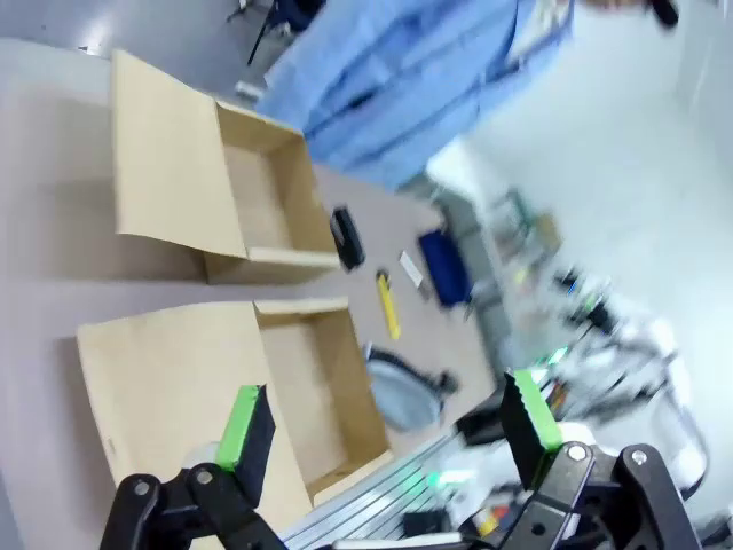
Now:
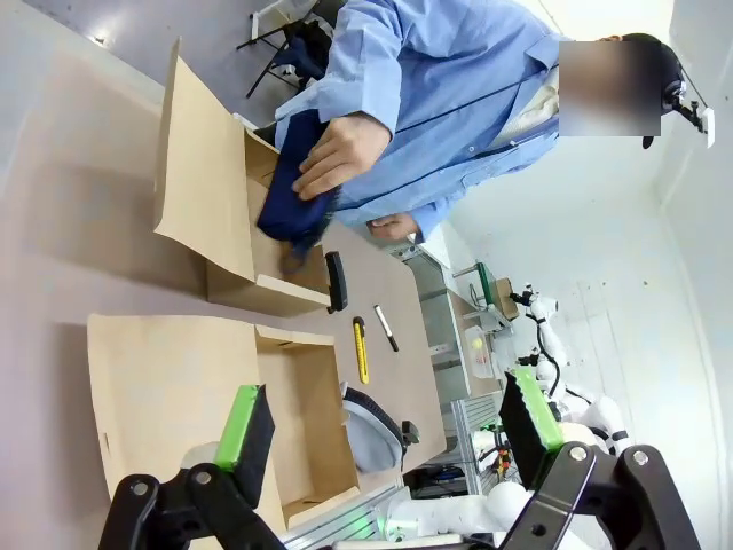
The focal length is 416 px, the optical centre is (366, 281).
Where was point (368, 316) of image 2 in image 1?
[392, 266]
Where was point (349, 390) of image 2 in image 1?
[374, 351]
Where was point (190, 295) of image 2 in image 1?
[189, 282]
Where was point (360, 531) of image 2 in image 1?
[412, 488]
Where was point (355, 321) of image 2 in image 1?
[379, 273]
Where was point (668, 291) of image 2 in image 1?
[707, 202]
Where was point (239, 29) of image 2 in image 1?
[227, 2]
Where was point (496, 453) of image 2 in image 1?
[552, 385]
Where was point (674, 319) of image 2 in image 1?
[716, 230]
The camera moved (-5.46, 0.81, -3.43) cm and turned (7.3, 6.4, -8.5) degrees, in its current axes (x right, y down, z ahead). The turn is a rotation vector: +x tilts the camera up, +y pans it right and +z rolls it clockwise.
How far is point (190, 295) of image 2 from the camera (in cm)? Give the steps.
Match in image 1: (189, 282)
Lens distortion: too large to triangulate
Depth: about 49.5 cm
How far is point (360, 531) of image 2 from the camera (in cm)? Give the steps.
Match in image 1: (412, 488)
Lens distortion: too large to triangulate
Depth: about 89.5 cm
